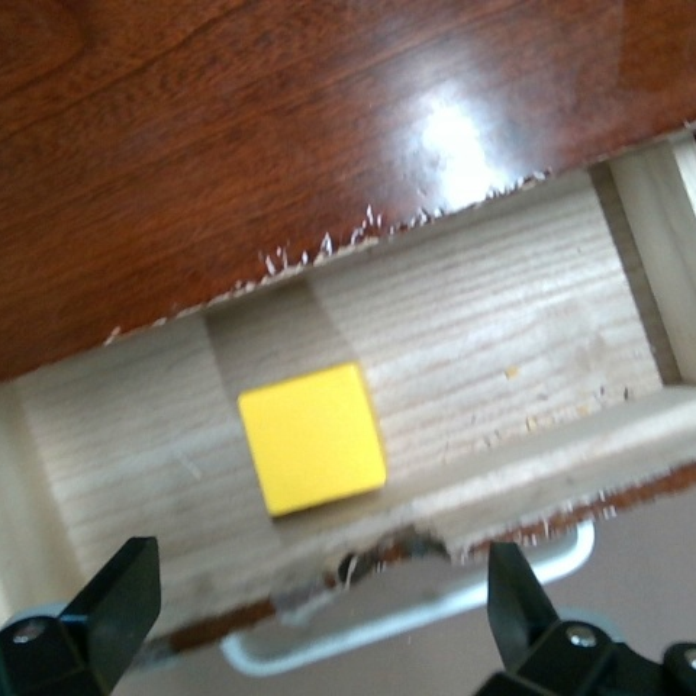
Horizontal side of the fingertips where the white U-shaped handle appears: left
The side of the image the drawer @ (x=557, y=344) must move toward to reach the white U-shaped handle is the left.
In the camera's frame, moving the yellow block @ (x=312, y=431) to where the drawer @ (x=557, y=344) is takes 4.4 inches right, 1.3 inches up and 1.8 inches forward.
